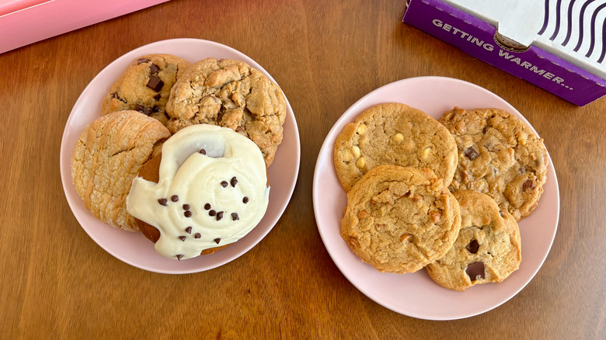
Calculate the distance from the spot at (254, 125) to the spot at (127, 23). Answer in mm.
155

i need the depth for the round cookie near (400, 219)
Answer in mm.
383

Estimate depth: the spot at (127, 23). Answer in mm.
444

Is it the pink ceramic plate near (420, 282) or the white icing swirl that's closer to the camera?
white icing swirl

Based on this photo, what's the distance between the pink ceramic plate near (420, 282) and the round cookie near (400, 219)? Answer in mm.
56

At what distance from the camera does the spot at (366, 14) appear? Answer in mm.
454

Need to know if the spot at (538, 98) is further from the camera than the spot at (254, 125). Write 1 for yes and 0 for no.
1

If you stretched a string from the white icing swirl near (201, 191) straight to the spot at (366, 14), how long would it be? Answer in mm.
219

